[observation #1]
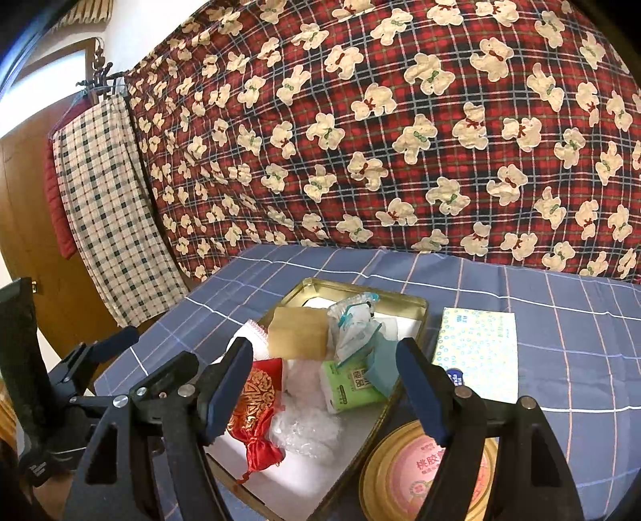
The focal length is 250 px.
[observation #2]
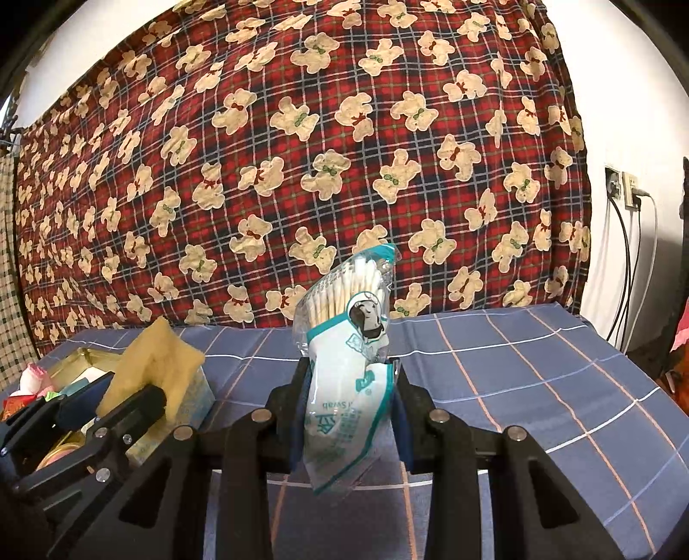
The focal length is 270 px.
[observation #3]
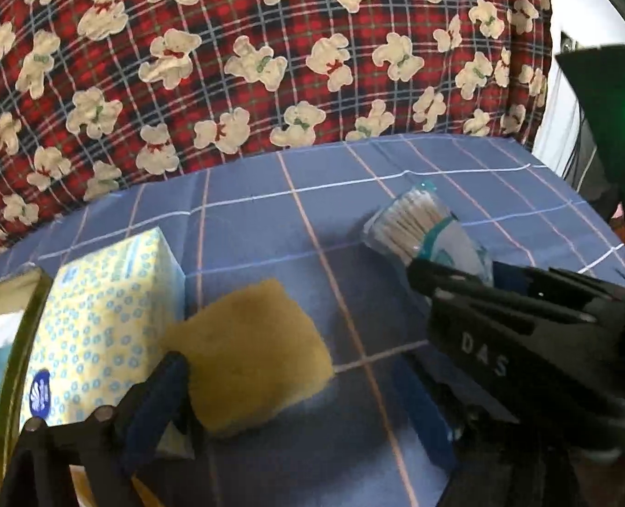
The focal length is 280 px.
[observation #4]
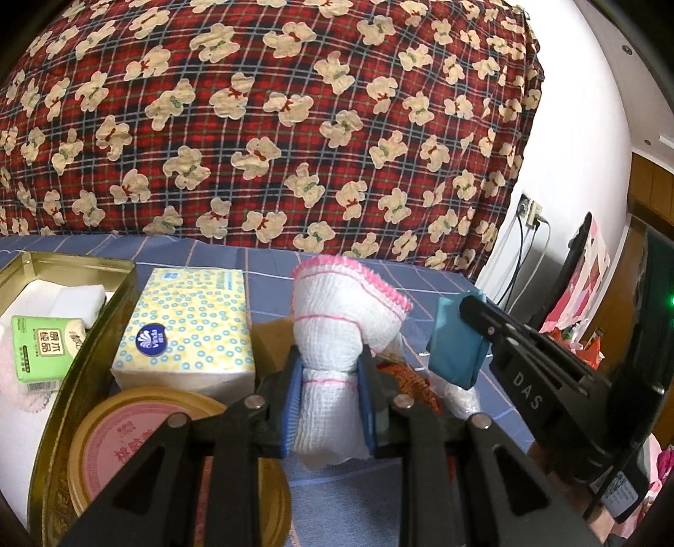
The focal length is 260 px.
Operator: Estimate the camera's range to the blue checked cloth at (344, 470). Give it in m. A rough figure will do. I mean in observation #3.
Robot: 0.10 metres
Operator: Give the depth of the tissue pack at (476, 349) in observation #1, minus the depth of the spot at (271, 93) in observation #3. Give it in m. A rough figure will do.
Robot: -0.10 metres
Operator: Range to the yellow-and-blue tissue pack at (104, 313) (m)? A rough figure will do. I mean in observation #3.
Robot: 0.11 metres
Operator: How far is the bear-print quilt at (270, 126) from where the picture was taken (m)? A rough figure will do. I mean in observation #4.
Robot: 0.33 metres
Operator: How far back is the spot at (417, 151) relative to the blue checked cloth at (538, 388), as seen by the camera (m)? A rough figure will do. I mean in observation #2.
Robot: 0.12 metres
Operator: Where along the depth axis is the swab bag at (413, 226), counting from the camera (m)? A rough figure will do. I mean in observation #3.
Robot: 0.16 metres
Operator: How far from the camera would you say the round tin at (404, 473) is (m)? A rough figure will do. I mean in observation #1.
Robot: 0.13 metres
